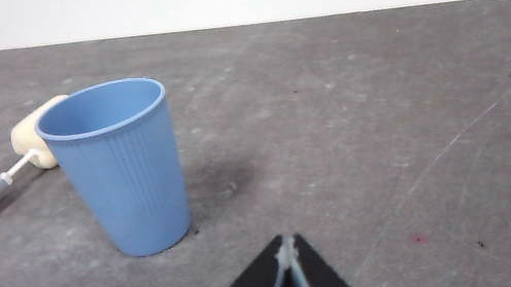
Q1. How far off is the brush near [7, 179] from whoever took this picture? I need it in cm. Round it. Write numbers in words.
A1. Forty-two centimetres

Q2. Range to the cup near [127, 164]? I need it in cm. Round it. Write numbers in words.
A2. Twenty-eight centimetres

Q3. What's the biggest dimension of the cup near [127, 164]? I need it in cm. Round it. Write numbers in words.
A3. Twelve centimetres

